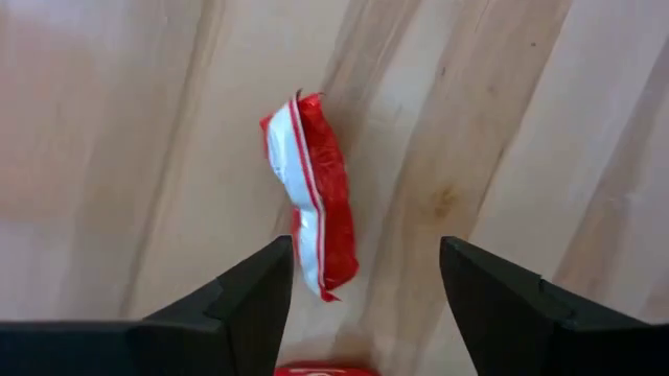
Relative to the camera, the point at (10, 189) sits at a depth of 15 centimetres.
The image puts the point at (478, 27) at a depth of 14 centimetres.
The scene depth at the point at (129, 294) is 16 centimetres.
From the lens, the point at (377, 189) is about 15 centimetres away.
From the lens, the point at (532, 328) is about 6 centimetres away.
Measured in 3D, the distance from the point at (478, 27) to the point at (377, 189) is 8 centimetres.
